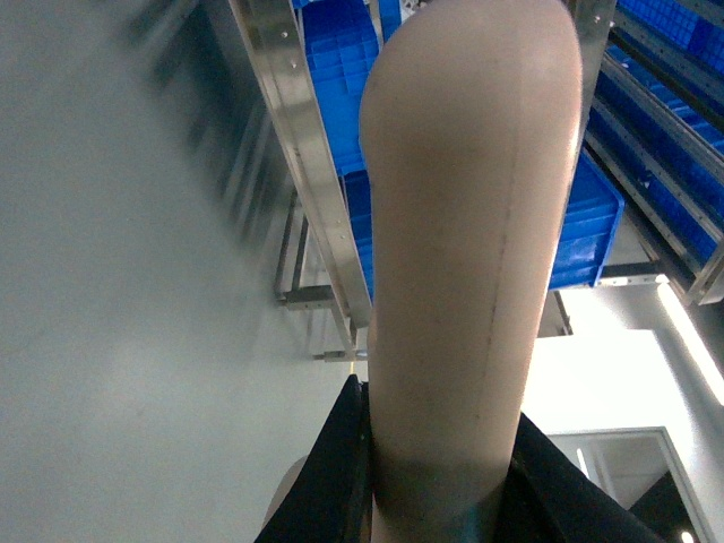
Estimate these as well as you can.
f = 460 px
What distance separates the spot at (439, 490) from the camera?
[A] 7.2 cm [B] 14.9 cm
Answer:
[A]
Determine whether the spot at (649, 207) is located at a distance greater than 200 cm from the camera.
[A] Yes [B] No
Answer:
[B]
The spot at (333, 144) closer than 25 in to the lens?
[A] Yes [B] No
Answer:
[B]
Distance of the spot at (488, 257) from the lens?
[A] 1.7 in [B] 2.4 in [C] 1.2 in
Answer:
[B]
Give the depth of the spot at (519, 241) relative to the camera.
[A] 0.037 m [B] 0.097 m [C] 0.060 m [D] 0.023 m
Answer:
[C]
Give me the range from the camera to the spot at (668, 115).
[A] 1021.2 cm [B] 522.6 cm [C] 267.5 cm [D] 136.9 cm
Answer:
[D]
